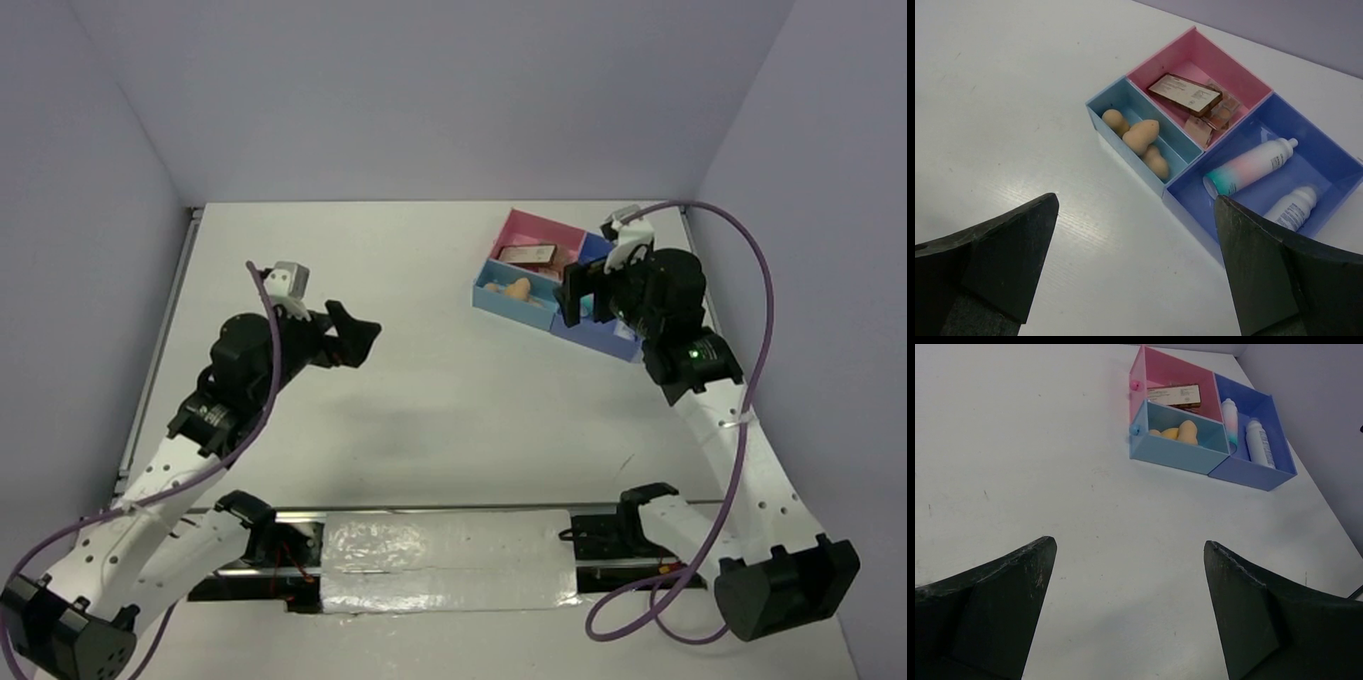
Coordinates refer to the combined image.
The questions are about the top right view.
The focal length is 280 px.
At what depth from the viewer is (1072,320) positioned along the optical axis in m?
0.36

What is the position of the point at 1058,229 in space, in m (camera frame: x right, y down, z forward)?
(-0.128, 0.094, 0.403)

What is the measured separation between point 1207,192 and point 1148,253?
0.13 m

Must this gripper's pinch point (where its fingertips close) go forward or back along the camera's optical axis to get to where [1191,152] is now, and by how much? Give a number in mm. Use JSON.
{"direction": "forward", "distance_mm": 250}

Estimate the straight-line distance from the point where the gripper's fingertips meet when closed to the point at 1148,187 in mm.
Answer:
278

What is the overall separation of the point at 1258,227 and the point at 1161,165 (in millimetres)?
306

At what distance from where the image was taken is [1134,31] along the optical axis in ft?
1.76

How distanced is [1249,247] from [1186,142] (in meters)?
0.29

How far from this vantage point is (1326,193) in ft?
1.35

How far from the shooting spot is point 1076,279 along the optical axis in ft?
1.25

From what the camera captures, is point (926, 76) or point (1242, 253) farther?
point (926, 76)

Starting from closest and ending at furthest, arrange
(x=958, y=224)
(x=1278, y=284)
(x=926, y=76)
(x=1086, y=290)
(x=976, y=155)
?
(x=1278, y=284)
(x=1086, y=290)
(x=958, y=224)
(x=976, y=155)
(x=926, y=76)

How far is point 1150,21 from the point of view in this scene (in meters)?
0.55

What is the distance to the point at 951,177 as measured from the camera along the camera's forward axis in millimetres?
430

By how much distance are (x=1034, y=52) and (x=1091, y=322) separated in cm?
47.0

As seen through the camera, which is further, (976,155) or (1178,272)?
(976,155)

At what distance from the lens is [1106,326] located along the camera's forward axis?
0.36 meters

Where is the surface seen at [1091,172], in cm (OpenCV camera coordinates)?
(-8.4, 1.0, 43.5)

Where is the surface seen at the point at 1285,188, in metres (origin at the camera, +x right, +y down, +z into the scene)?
(0.217, 0.034, 0.423)

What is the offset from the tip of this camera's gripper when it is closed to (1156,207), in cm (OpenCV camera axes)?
(2.2, 4.3, 26.7)

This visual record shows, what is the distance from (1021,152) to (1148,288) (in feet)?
0.95

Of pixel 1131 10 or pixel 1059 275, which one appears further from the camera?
pixel 1131 10

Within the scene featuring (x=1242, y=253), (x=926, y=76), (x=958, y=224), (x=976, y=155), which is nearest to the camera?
(x=1242, y=253)

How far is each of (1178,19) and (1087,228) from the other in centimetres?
44.0

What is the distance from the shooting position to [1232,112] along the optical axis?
43.2 centimetres

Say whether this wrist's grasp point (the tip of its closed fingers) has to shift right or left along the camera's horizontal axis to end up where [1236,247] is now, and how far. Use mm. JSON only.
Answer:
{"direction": "right", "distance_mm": 44}

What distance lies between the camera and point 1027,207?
4.70 inches
